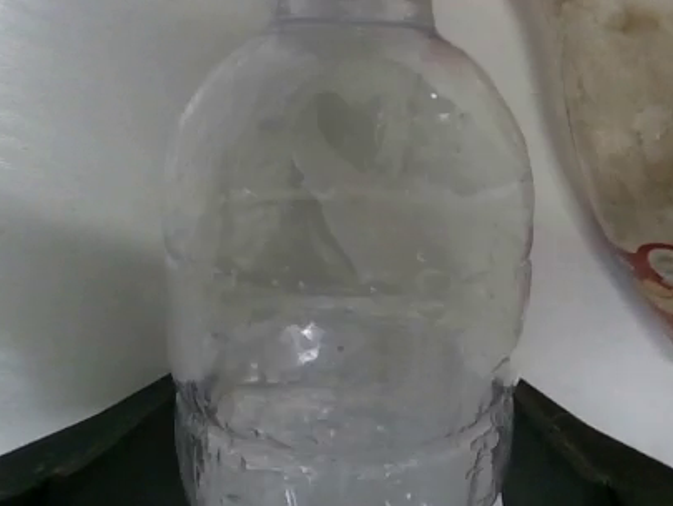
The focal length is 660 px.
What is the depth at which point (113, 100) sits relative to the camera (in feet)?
0.421

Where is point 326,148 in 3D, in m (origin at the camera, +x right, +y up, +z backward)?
(-0.002, 0.017, -0.110)

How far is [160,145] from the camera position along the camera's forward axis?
133 millimetres

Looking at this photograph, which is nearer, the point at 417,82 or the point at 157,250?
the point at 417,82

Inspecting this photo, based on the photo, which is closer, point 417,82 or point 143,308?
point 417,82

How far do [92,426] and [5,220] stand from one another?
4.8 cm

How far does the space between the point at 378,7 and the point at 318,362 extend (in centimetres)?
6.4

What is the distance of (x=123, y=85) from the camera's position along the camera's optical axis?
5.03 inches

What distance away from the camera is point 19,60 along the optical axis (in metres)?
0.122

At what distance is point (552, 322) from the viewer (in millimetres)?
177

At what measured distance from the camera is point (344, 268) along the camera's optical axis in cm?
10.9

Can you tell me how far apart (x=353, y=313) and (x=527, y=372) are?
90 millimetres

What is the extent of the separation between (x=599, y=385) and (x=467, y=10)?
0.115 metres

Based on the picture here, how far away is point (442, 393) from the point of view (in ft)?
0.379

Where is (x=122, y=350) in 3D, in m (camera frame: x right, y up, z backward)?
(-0.047, -0.021, -0.143)

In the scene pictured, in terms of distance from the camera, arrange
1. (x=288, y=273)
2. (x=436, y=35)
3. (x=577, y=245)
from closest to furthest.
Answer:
(x=288, y=273)
(x=436, y=35)
(x=577, y=245)

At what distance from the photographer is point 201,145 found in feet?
0.405

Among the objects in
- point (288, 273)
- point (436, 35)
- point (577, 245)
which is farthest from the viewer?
point (577, 245)

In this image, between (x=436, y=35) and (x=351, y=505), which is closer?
(x=351, y=505)

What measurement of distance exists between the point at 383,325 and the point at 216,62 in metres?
0.061

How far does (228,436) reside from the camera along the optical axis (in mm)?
116

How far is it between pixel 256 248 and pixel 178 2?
51 millimetres

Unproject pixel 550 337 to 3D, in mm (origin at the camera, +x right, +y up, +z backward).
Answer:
(60, -23, -178)
